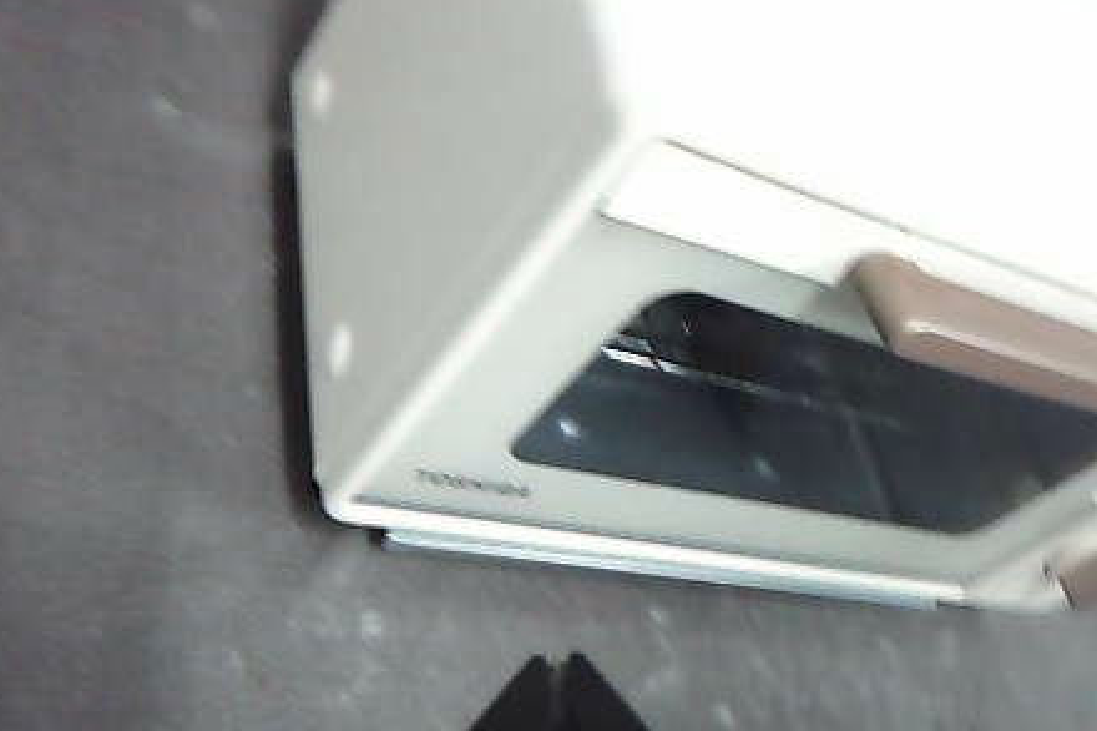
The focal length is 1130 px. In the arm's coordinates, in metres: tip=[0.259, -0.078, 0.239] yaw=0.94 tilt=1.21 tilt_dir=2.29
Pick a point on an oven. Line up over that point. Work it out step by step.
Oven: pixel (741, 188)
Going straight down, the gripper lands: below the image
Offset right in the image ≈ 0.053 m
Offset up in the image ≈ 0.151 m
Image right, in the arm's axes = (cos(yaw), sin(yaw)) = (cos(0.94), sin(0.94)) = (0.590, 0.808)
Image up, in the arm's axes = (-sin(yaw), cos(yaw)) = (-0.808, 0.590)
Move = offset right · image right + offset up · image up = 0.053 · (0.590, 0.808) + 0.151 · (-0.808, 0.590) = (-0.091, 0.132) m
New position = tip + move = (0.259, -0.078) + (-0.091, 0.132) = (0.168, 0.054) m
Length of the move = √((-0.091)² + 0.132²) = 0.160 m
Lined up already (within 0.02 m)? 0.160 ≥ 0.02, so no
